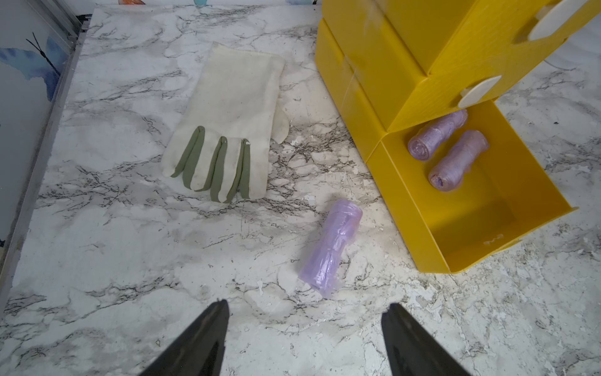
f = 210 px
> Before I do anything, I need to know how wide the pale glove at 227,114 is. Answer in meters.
0.154 m wide.
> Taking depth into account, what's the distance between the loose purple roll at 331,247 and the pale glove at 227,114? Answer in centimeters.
Just about 24.0 cm.
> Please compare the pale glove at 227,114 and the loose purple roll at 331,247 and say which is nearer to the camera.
The loose purple roll is nearer the lens.
